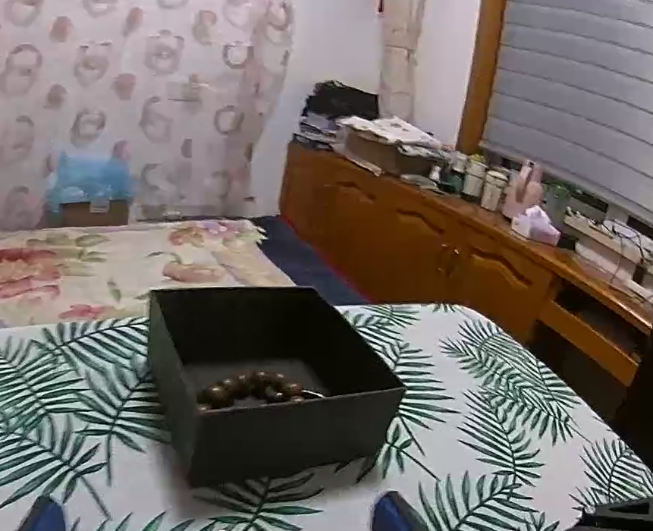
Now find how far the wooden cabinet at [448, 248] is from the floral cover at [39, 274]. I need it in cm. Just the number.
128.2
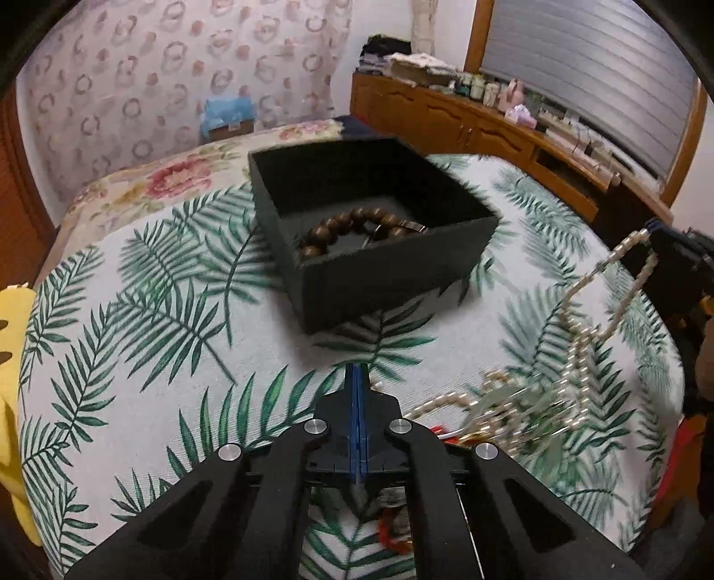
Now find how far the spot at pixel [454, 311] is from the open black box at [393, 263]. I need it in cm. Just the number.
6.6
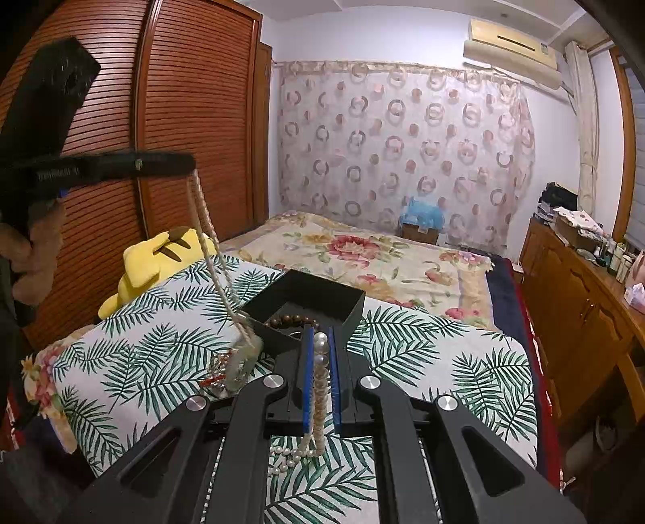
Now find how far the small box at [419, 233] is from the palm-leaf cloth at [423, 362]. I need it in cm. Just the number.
167.4
